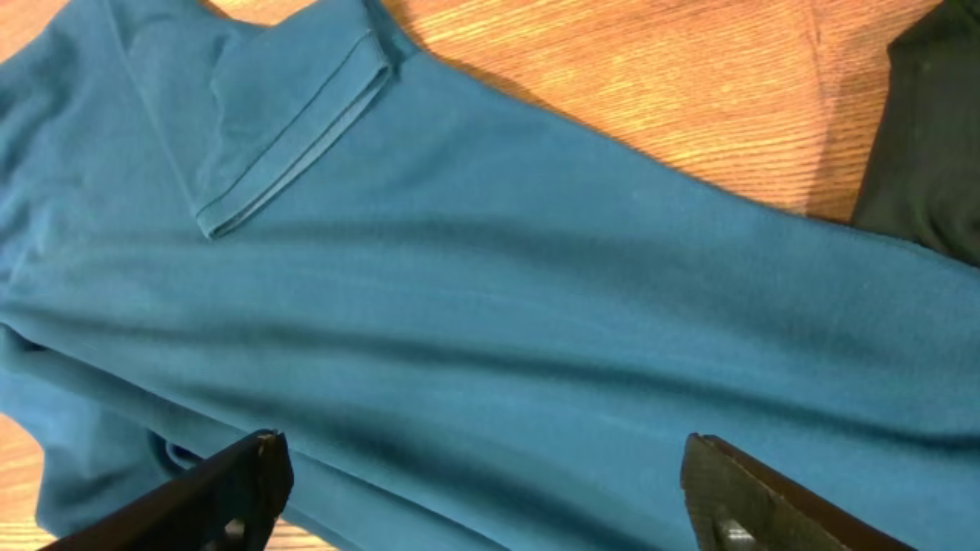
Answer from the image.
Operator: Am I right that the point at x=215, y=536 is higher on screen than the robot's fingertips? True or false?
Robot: False.
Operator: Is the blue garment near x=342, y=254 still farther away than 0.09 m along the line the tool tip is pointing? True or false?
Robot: True
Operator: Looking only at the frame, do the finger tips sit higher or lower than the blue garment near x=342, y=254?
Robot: In the frame, the finger tips appear lower than the blue garment near x=342, y=254.
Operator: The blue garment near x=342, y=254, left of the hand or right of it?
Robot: Left, that's it.
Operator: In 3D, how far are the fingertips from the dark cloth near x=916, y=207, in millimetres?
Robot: The fingertips are 220 mm from the dark cloth near x=916, y=207.
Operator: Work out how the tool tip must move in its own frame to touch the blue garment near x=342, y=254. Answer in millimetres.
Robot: In gripper coordinates, the offset from the fingertips to the blue garment near x=342, y=254 is 87 mm left, 42 mm down and 203 mm forward.
